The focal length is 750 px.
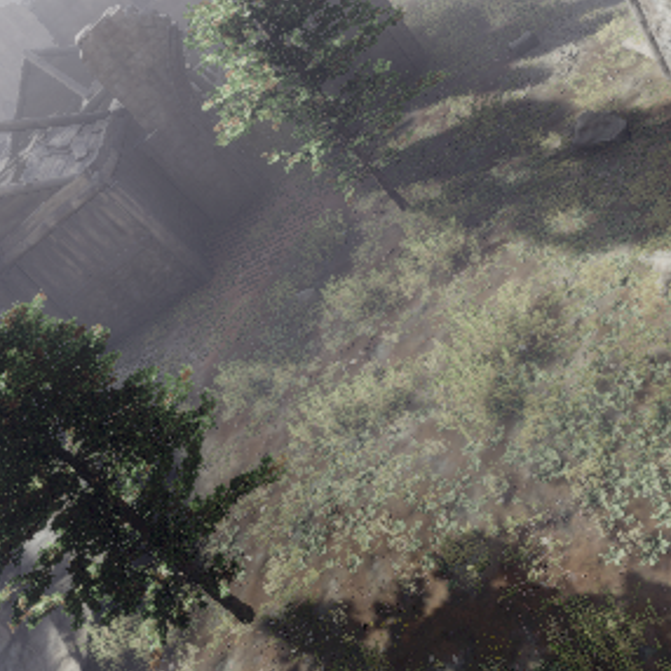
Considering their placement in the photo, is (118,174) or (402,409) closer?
(402,409)

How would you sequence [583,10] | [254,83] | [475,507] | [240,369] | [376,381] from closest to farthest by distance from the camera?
[475,507] → [376,381] → [254,83] → [240,369] → [583,10]

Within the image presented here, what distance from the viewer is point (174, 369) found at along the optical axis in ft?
71.8

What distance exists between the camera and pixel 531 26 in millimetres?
22869

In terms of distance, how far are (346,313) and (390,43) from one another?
12.8 m

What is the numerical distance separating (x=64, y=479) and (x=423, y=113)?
17.4 meters

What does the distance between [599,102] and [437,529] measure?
457 inches

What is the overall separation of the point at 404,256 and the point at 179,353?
7.58 meters

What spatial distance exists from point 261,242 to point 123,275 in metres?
4.84

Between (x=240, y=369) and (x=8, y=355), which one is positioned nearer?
(x=8, y=355)

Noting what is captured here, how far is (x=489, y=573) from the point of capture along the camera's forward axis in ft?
39.7

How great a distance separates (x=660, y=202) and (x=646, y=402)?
14.7ft

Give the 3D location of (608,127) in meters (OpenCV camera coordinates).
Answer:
(6.07, -4.80, 17.39)

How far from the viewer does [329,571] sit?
13.8 metres

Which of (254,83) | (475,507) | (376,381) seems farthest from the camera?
(254,83)

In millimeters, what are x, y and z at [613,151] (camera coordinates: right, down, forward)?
(6053, -4204, 17164)

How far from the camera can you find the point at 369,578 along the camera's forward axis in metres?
13.2

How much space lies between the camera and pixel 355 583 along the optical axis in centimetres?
1329

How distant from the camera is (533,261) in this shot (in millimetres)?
16212

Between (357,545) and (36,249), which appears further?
(36,249)

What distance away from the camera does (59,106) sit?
3453cm

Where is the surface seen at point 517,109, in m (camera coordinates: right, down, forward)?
(4.93, -6.38, 20.90)

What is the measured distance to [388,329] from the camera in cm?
1750
